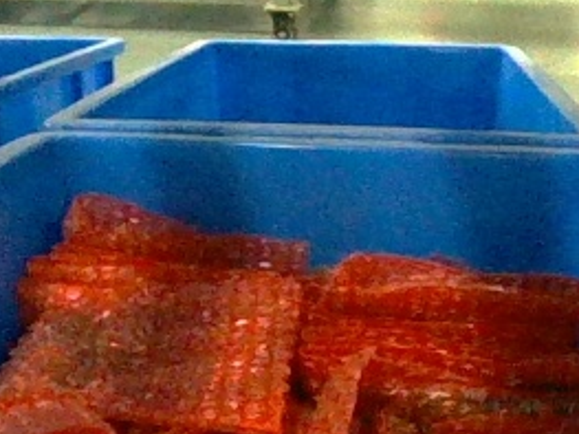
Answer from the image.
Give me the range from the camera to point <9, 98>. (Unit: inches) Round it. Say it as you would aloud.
Twenty-nine inches.

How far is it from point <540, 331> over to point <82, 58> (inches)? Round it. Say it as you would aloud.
Twenty-four inches.

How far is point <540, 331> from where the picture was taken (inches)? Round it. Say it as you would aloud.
Seventeen inches.

